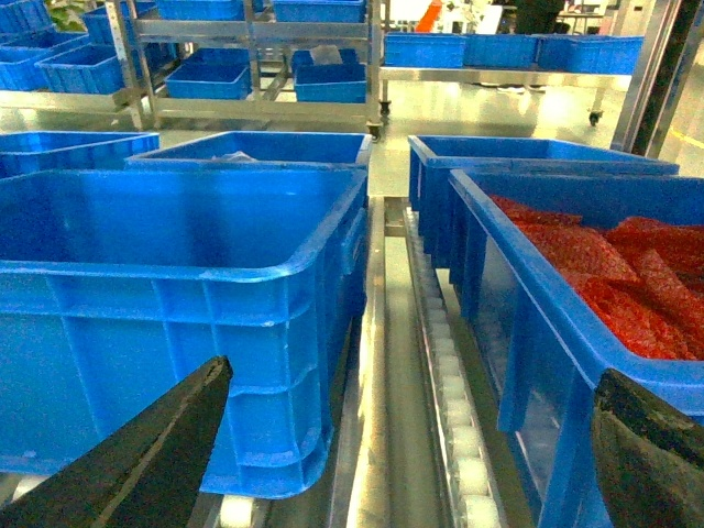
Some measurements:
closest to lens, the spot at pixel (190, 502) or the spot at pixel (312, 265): The spot at pixel (190, 502)
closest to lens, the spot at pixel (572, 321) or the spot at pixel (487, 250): The spot at pixel (572, 321)
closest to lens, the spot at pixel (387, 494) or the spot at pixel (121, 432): The spot at pixel (121, 432)
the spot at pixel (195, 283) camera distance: 22.9 centimeters
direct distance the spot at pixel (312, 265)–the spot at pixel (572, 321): 14.0 centimeters
